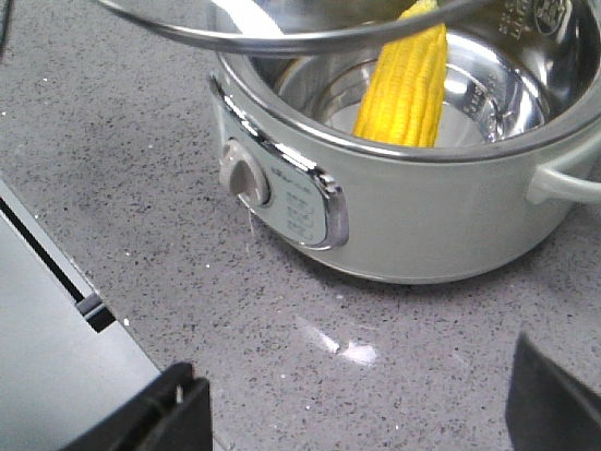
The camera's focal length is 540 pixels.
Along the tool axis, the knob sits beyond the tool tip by 19 cm.
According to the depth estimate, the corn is 31 cm from the camera.
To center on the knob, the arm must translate left.
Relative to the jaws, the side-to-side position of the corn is 3 cm right.
